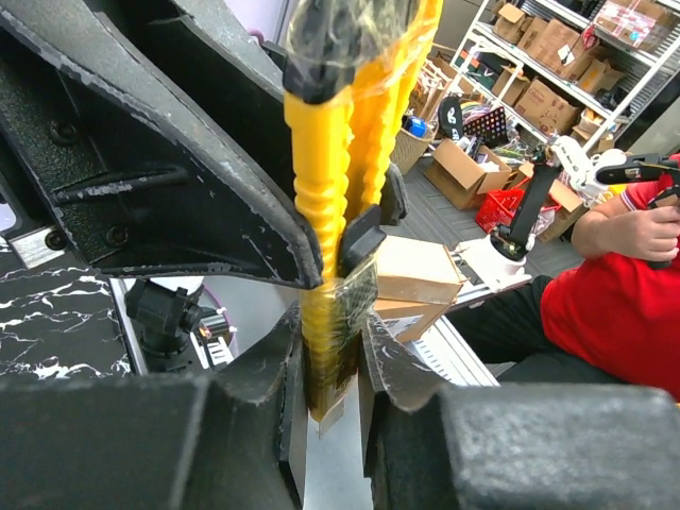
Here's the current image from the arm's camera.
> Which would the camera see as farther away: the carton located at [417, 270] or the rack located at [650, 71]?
rack
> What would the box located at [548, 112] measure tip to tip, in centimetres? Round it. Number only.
50
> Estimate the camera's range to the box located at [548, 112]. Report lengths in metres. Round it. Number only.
3.53
